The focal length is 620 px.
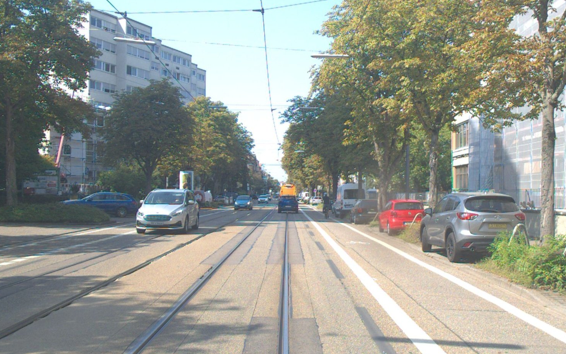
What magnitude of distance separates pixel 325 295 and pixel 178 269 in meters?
4.05

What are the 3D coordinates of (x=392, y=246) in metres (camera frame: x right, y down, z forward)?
(3.38, 2.04, 18.95)

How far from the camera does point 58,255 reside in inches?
599

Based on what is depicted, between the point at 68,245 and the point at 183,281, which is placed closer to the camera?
the point at 183,281

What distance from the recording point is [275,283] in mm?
10593

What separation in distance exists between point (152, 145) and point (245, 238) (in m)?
34.1

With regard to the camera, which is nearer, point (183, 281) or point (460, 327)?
point (460, 327)

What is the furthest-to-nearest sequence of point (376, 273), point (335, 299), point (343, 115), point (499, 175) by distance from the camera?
point (499, 175) → point (343, 115) → point (376, 273) → point (335, 299)

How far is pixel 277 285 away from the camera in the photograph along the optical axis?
406 inches

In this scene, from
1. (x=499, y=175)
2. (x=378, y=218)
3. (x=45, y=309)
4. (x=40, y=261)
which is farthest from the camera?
(x=499, y=175)

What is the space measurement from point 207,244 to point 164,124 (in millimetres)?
35811

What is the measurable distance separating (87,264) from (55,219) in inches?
654

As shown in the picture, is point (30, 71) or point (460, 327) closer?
point (460, 327)

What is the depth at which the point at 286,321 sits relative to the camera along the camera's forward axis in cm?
759

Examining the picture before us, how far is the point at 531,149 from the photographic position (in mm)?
41058

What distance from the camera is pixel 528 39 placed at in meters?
11.5

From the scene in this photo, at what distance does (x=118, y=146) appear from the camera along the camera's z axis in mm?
52972

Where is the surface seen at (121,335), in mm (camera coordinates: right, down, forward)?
(-1700, 1602, 6619)

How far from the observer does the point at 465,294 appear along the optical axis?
32.3ft

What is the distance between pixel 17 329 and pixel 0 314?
799 millimetres

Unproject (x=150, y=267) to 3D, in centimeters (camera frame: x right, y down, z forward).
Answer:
(-266, 174, 1259)

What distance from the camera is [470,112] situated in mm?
19747

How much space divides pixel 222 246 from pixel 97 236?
646 centimetres
